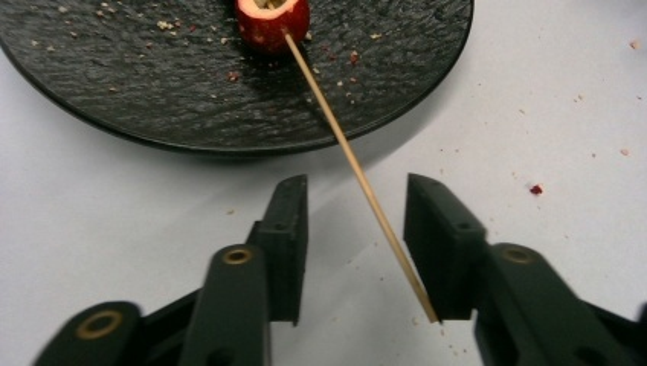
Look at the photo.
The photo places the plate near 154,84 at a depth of 0.12 m.
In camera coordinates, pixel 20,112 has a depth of 0.13 m.
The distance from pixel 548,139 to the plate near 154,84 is 0.17 m.
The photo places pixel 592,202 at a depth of 0.14 m.
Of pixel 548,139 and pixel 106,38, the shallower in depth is pixel 106,38.
